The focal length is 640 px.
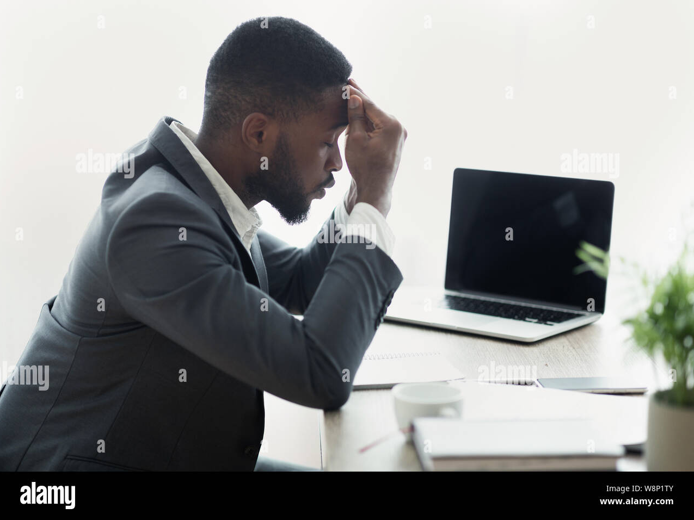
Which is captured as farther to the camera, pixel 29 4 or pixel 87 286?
pixel 29 4

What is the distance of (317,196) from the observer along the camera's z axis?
1164mm

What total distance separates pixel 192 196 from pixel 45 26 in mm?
1380

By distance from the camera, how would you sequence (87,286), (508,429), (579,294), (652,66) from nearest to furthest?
1. (508,429)
2. (87,286)
3. (579,294)
4. (652,66)

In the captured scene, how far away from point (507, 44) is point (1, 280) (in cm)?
174

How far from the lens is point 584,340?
3.94 feet

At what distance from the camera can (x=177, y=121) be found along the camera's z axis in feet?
3.65

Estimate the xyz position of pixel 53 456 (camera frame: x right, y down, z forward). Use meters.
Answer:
(-0.40, 0.27, 0.88)

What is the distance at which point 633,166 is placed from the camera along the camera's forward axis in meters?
1.89

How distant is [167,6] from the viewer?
188 cm

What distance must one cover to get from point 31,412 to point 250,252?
463 millimetres

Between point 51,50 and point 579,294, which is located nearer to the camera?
point 579,294

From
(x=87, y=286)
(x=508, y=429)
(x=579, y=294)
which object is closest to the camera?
(x=508, y=429)

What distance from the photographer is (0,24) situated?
6.35ft

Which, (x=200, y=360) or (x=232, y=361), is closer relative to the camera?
(x=232, y=361)

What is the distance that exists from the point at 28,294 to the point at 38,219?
0.26 meters

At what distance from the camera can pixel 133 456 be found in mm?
879

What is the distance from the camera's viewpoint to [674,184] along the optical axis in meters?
1.90

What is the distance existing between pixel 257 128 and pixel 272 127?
26 millimetres

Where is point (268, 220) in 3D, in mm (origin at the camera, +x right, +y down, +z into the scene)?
(-243, -124, 1991)

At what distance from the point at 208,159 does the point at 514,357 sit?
2.00ft

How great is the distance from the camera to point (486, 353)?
1.10 metres

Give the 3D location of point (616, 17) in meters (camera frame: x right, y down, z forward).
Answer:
(0.77, -0.69, 1.83)
